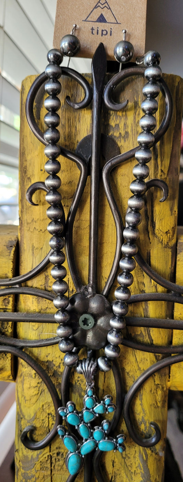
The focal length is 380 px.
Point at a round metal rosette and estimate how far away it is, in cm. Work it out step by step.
Position in the image: (85, 324)
Edge pixels: (86, 290), (93, 349)
Size in the image = √((93 − 86)² + (349 − 290)²) = 59 px
True size ≈ 4.5 cm
Distance = focal length × true size / size in the image = 380 × 4.5 / 59 = 29.0 cm
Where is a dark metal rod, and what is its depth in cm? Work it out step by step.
Position in the image: (96, 159)
Edge pixels: (94, 292), (100, 43)
Size in the image = √((100 − 94)² + (292 − 43)²) = 249 px
True size ≈ 18.1 cm
Distance = focal length × true size / size in the image = 380 × 18.1 / 249 = 27.6 cm
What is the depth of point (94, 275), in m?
0.285
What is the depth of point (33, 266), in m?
0.300
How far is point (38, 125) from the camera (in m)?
0.285
